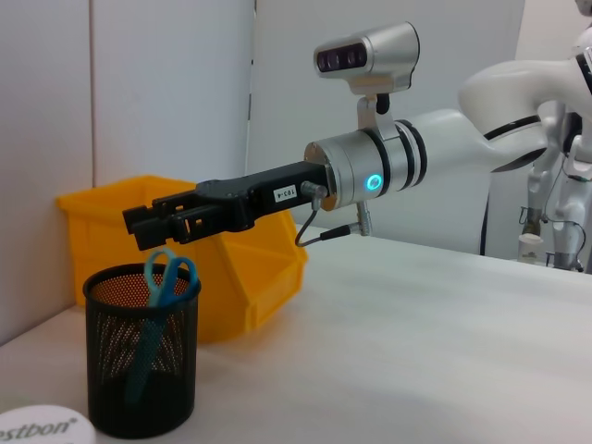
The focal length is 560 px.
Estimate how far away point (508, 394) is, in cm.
50.2
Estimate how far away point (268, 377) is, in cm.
49.7
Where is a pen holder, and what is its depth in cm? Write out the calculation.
Pixel: (143, 365)
Endpoints: (86, 346), (196, 342)
Span in the image = √((196 - 86)² + (346 - 342)²) = 110 px
Actual span ≈ 7.6 cm
Depth = focal length × actual span / span in the image = 560 × 7.6 / 110 = 38.7 cm
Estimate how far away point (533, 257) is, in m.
2.29
